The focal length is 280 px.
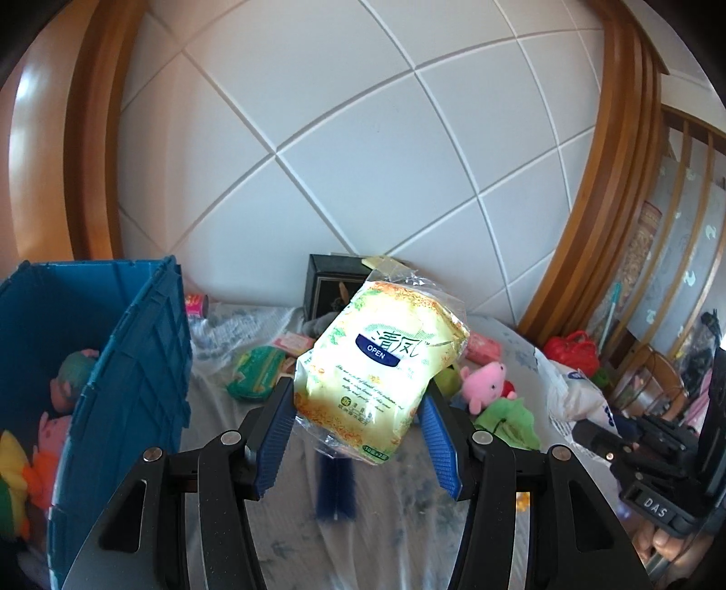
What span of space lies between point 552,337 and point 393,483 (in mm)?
962

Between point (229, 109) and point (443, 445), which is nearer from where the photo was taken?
point (443, 445)

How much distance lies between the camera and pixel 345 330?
0.380 ft

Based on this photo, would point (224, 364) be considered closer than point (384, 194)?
Yes

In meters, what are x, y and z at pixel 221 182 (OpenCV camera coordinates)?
(-0.346, -0.324, 0.596)

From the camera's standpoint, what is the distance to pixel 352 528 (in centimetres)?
35.8

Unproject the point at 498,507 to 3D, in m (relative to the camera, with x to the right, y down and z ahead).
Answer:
(0.034, 0.047, 0.048)

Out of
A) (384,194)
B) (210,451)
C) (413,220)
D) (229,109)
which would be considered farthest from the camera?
(413,220)

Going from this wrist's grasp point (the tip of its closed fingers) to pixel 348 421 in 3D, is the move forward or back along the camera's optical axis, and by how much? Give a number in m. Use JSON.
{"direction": "back", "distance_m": 0.025}

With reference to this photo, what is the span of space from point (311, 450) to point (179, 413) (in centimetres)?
24.8

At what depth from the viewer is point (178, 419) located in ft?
1.06

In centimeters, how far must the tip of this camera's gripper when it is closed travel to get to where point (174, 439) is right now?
32.5

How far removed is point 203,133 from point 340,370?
0.71 meters

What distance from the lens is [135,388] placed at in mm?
210

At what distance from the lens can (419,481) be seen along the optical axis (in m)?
0.46

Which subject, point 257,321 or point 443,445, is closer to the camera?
point 443,445

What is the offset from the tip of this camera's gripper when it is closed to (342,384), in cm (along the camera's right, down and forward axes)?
(-0.6, -0.6, -2.3)

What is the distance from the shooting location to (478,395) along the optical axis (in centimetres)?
53.4

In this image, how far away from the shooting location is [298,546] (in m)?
0.31

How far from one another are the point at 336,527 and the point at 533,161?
1.13 meters

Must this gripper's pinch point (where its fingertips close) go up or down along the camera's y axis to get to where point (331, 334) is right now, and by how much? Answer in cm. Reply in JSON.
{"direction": "up", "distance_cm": 2.5}

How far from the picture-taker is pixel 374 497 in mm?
415

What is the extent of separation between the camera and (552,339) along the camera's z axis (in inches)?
38.17

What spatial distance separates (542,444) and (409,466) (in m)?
0.40

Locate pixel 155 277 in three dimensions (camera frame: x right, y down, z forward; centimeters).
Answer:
(-27.0, -4.4, 30.0)

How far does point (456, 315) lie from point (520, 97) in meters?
0.94

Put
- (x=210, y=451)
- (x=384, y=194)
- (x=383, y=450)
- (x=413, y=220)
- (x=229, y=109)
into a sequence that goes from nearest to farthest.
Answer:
(x=210, y=451)
(x=383, y=450)
(x=229, y=109)
(x=384, y=194)
(x=413, y=220)
